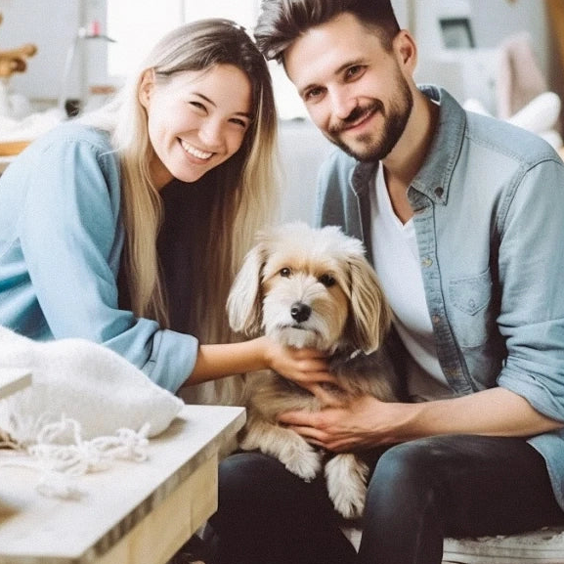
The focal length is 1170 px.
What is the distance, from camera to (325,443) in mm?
1895

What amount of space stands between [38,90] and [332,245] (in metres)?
1.81

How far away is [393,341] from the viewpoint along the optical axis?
2086 millimetres

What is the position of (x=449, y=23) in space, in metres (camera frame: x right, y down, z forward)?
(0.81, -1.25, 5.65)

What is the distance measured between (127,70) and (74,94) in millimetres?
397

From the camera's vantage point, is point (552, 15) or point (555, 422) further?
point (552, 15)

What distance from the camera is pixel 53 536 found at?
0.90m

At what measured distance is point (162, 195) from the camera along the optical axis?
199 cm

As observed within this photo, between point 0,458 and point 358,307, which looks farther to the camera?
point 358,307

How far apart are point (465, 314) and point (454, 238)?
0.40 ft

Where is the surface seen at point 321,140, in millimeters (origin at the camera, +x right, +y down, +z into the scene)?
(162, -588, 4846)

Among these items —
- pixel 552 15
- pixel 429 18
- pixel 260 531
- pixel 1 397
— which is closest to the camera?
pixel 1 397

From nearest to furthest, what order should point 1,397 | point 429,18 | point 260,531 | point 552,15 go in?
point 1,397 < point 260,531 < point 429,18 < point 552,15

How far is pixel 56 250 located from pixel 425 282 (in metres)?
0.60

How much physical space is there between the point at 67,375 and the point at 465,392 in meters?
0.94

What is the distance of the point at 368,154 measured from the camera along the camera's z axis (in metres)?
1.89

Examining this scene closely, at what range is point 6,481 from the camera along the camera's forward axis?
1036 mm

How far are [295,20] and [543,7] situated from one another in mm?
5571

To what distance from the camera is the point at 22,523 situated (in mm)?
934

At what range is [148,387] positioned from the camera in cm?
117

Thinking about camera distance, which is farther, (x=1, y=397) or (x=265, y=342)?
(x=265, y=342)

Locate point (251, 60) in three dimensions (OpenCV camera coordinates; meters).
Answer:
(-0.05, -0.35, 1.85)

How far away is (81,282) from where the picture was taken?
1.63 metres
